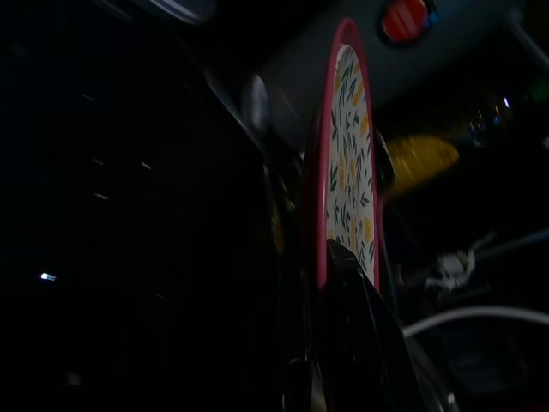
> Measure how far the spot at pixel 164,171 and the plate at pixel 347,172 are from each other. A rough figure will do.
About 11 cm apart.
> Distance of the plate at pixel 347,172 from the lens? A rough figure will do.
Approximately 19 cm.
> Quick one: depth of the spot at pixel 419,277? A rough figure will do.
53 cm or so.
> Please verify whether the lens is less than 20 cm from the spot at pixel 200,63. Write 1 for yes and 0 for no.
0
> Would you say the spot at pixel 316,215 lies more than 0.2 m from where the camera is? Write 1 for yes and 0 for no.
0
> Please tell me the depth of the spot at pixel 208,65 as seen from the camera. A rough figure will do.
Roughly 34 cm from the viewpoint.
